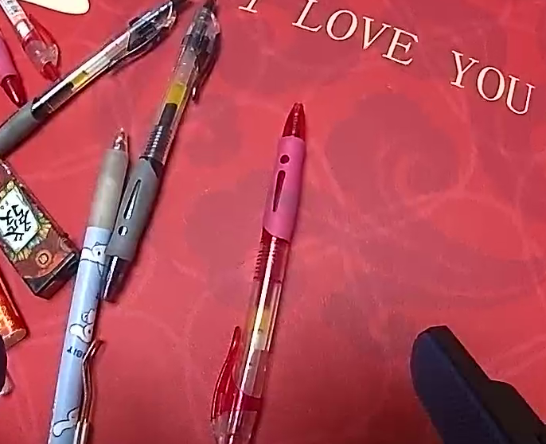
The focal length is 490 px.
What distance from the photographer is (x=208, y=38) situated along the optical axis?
0.201m

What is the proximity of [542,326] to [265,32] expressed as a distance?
171mm

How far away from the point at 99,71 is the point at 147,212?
0.075 meters

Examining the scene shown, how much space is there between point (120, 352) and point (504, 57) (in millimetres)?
207

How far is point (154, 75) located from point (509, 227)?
0.164 meters

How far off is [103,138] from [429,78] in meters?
0.143

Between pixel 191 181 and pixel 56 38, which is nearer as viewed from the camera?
pixel 191 181

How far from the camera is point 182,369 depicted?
170 millimetres

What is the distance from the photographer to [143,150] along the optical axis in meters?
0.195

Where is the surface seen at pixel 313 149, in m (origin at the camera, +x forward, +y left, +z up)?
(0.192, -0.016, 0.028)

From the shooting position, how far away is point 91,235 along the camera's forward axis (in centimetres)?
17.6

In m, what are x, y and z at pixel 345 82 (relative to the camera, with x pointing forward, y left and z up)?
(0.200, -0.032, 0.058)

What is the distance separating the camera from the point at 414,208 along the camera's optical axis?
7.20 inches

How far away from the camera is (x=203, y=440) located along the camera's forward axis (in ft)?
0.530

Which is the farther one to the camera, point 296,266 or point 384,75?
point 384,75

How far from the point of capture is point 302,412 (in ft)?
0.537

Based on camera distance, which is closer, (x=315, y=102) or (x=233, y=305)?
(x=233, y=305)

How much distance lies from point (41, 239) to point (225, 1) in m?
0.138

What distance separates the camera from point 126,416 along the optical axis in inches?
6.49

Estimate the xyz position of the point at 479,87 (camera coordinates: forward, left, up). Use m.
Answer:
(0.197, -0.092, 0.057)

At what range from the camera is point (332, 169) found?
189mm
